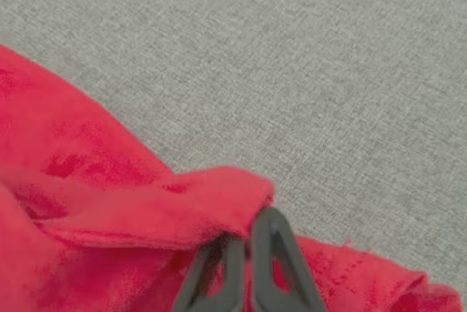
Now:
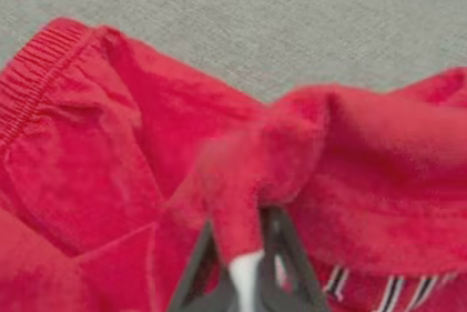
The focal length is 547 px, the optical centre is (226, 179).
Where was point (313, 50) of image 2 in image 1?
out of view
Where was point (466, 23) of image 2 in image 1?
out of view
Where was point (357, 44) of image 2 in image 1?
out of view
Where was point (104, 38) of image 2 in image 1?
out of view
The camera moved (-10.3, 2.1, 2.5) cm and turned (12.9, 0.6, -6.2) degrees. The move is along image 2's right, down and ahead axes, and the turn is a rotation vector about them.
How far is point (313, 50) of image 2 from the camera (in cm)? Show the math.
Match in image 1: out of view, so can't triangulate
Estimated depth ≈ 27.0 cm
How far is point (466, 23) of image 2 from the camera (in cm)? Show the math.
Match in image 1: out of view, so can't triangulate
Estimated depth ≈ 29.2 cm
